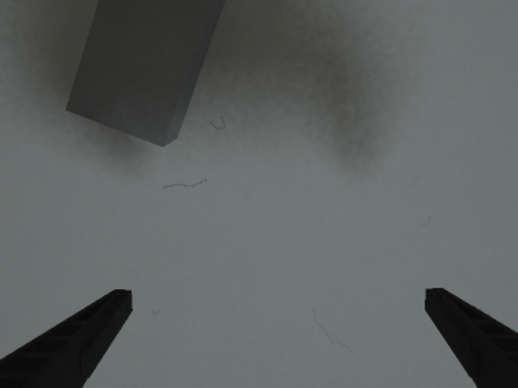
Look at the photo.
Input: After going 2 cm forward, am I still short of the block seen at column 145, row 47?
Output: Yes
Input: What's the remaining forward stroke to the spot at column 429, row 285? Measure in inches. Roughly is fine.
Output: 3 in
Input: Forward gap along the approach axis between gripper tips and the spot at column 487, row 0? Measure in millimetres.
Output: 66 mm
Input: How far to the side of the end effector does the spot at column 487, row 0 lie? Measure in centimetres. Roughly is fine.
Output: Right 8 cm
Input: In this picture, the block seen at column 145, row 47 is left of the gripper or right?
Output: Left
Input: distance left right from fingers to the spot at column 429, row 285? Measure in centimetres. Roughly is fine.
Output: Right 7 cm
